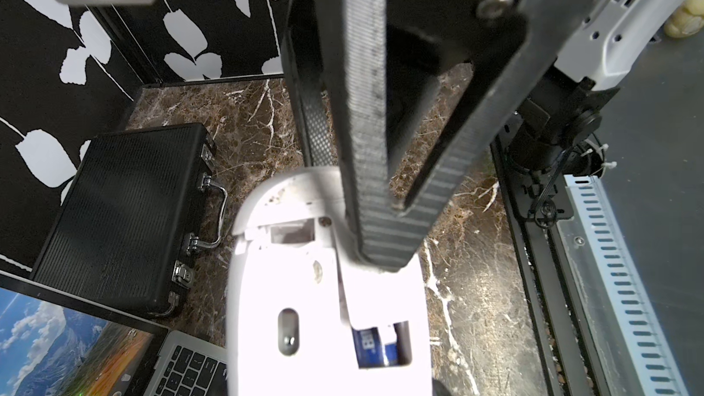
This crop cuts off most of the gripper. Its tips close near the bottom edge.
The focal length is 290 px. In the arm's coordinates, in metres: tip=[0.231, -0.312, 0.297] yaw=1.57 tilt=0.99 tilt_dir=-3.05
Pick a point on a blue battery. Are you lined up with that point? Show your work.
Blue battery: at (374, 353)
Spot straight below the gripper: (331, 392)
Error right in the picture ≈ 0.015 m
Error up in the picture ≈ 0.008 m
Picture right, in the arm's axes = (cos(yaw), sin(yaw)) = (cos(1.57), sin(1.57)) = (0.001, 1.000)
Picture up, in the arm's axes = (-sin(yaw), cos(yaw)) = (-1.000, 0.001)
Move = error right × picture right + error up × picture up = 0.015 × (0.001, 1.000) + 0.008 × (-1.000, 0.001) = (-0.008, 0.015) m
New position = tip + move = (0.231, -0.312) + (-0.008, 0.015) = (0.223, -0.297) m
Distance to move = √((-0.008)² + 0.015²) = 0.017 m
Lined up (within 0.02 m)? 0.017 < 0.02, so yes
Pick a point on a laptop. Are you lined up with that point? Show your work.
Laptop: at (67, 389)
Spot straight below the gripper: (331, 392)
Error right in the picture ≈ -0.312 m
Error up in the picture ≈ 0.009 m
Picture right, in the arm's axes = (cos(yaw), sin(yaw)) = (cos(1.57), sin(1.57)) = (0.001, 1.000)
Picture up, in the arm's axes = (-sin(yaw), cos(yaw)) = (-1.000, 0.001)
Move = error right × picture right + error up × picture up = -0.312 × (0.001, 1.000) + 0.009 × (-1.000, 0.001) = (-0.009, -0.312) m
New position = tip + move = (0.231, -0.312) + (-0.009, -0.312) = (0.222, -0.624) m
Distance to move = √((-0.009)² + (-0.312)²) = 0.312 m
Lined up (within 0.02 m)? 0.312 ≥ 0.02, so no
